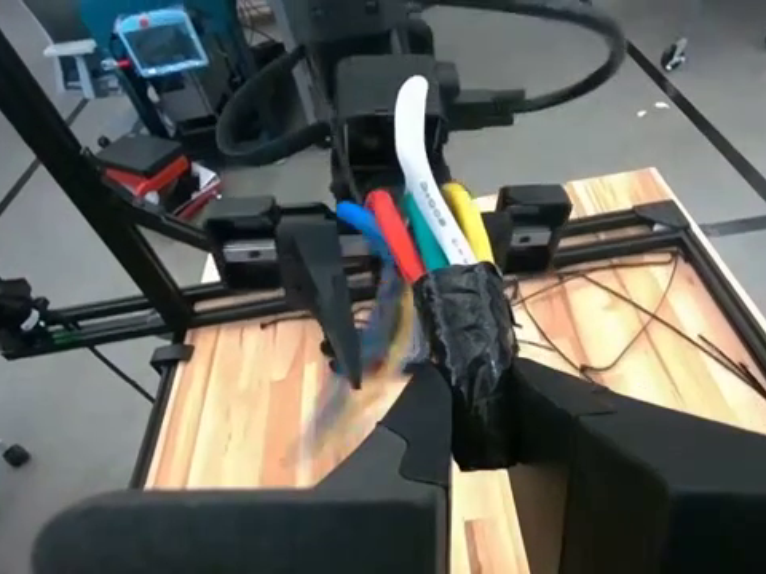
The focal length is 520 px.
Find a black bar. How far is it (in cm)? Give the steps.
Location: (10, 96)
Edges: (46, 166), (78, 142)
Apparent span = sqrt((78 - 46)**2 + (166 - 142)**2) = 40 px
Actual span ~ 4.2 cm
Depth = focal length * actual span / apparent span = 520 * 4.2 / 40 = 54.6 cm
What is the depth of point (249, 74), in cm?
245.4
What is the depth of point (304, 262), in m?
0.237
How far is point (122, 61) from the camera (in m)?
2.230
